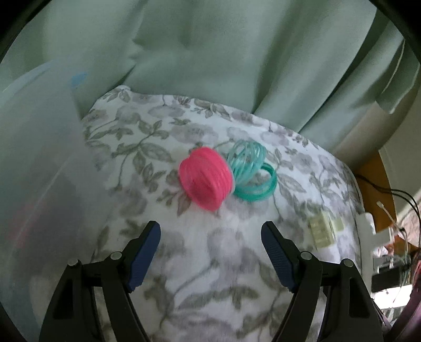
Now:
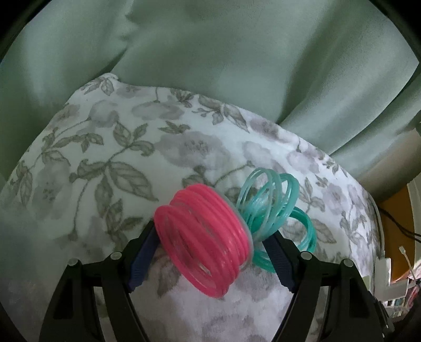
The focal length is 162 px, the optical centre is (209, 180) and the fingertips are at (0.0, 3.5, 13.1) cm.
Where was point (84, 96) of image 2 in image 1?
[108, 103]
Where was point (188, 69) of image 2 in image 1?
[185, 80]
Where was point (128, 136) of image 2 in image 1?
[150, 128]
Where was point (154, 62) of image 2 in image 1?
[159, 77]
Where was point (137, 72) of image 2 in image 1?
[146, 84]
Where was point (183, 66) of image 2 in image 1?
[181, 79]
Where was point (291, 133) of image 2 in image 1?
[262, 119]
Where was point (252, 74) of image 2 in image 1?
[229, 80]
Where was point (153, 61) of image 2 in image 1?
[159, 76]
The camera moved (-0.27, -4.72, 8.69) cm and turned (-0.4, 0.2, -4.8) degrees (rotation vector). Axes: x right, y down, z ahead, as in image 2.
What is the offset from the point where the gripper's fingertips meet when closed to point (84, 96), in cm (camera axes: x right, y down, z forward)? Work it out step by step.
Match in image 1: (108, 103)
Lens distortion: too large to triangulate
Depth by eye ≈ 16.9 cm
Right of the camera ≈ -19.4 cm
Down from the camera ≈ -13.1 cm
Offset = (right, down, depth) - fingertips = (-19.4, -13.1, 16.9) - (0.0, 3.5, 13.1) = (-19.4, -16.6, 3.8) cm
Between the fingers? no
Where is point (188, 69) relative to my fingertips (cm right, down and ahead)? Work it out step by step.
Match in image 1: (185, 80)
Lens distortion: too large to triangulate
Depth by eye ≈ 17.7 cm
Right of the camera ≈ -2.9 cm
Down from the camera ≈ -14.9 cm
Offset = (right, down, depth) - fingertips = (-2.9, -14.9, 17.7) - (0.0, 3.5, 13.1) = (-2.9, -18.4, 4.6) cm
Between the fingers? no
